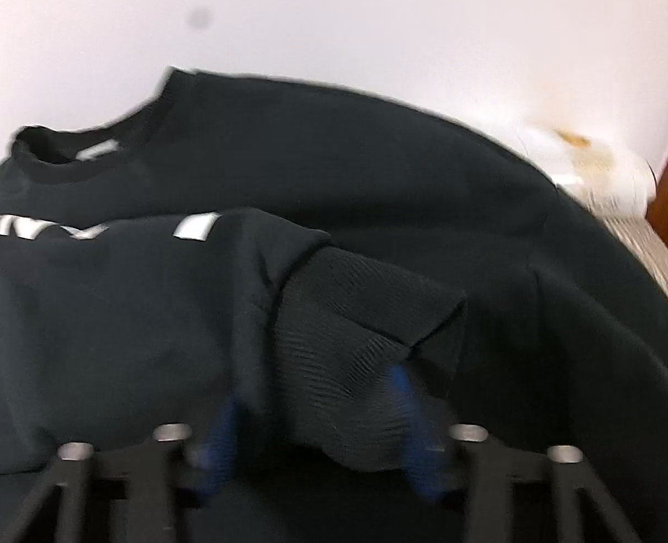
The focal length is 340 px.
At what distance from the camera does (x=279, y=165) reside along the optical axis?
194 mm

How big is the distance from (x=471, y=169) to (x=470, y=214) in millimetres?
29

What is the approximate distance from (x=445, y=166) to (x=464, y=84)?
0.09 meters

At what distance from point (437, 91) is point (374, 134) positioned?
0.251 ft

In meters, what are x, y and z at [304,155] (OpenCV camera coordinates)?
(-0.017, -0.069, 0.195)

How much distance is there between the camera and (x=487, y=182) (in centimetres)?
19.1

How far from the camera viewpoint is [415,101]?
0.23 metres

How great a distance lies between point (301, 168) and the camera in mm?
193

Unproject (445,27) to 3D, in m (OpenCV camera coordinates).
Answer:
(0.082, -0.172, 0.187)

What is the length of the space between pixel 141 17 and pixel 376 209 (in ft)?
0.72

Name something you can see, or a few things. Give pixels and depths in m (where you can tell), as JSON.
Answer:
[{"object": "ribbed cuff", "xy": [358, 347]}, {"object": "black sweatshirt", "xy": [369, 192], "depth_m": 0.192}]

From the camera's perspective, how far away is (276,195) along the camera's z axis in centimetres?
19.0

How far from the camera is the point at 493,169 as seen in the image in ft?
0.62

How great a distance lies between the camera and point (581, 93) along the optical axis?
207 mm

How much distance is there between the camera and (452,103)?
0.743 feet
